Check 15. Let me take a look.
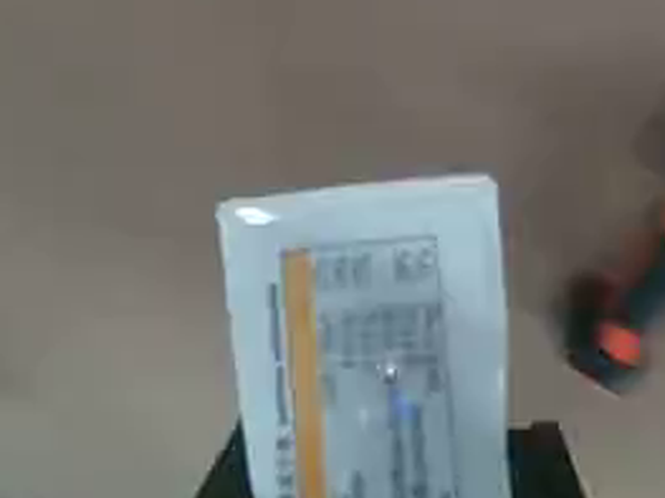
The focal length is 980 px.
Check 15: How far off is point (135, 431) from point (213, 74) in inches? 11.4 inches
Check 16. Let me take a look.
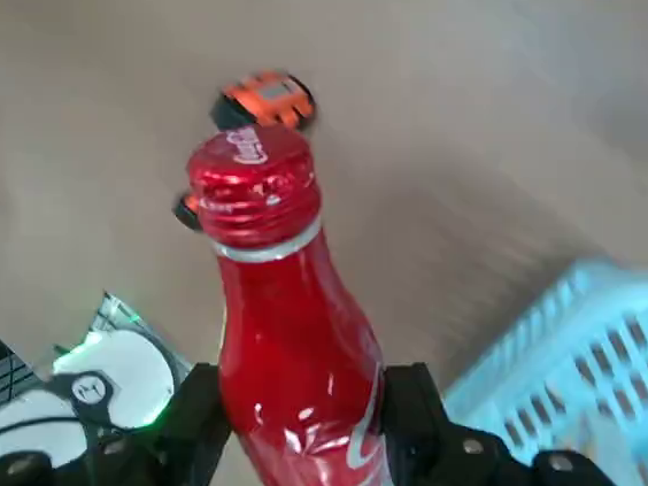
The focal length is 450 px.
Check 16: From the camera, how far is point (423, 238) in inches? 19.0 inches
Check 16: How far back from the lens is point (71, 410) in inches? 20.7 inches
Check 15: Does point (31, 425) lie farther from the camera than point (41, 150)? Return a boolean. True
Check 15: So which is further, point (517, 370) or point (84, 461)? Point (84, 461)
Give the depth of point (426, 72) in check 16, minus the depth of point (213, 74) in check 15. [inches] -5.6 inches
